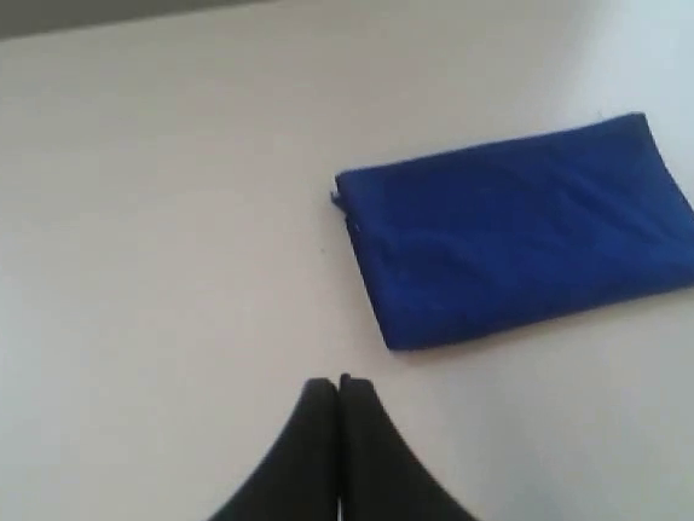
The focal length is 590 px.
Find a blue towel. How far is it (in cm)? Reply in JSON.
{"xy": [480, 241], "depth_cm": 48.8}
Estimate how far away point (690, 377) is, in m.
0.448
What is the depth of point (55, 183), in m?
0.535
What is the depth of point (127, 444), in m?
0.402
